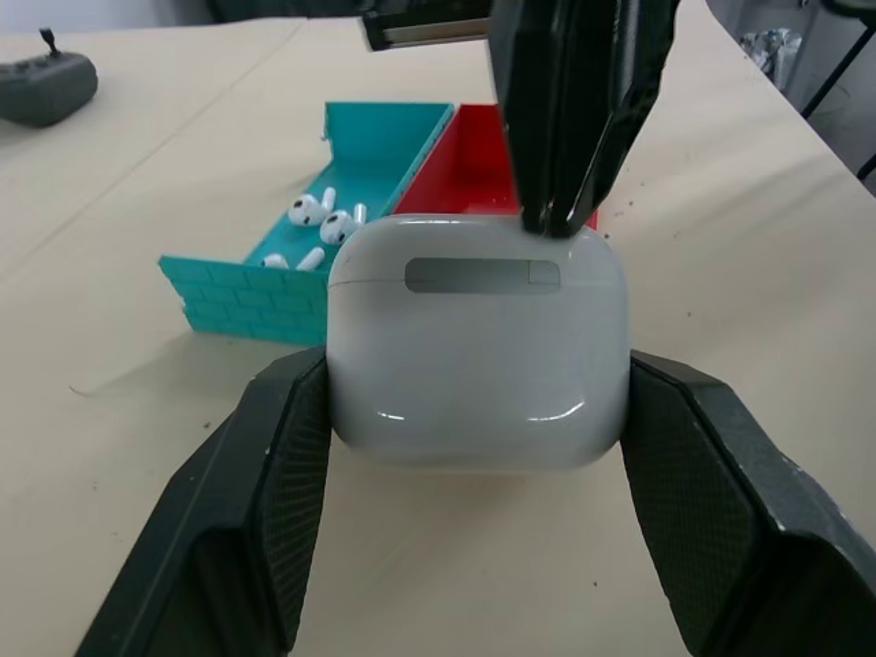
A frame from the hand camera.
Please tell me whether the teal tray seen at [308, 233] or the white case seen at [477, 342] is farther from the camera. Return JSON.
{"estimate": "teal tray"}

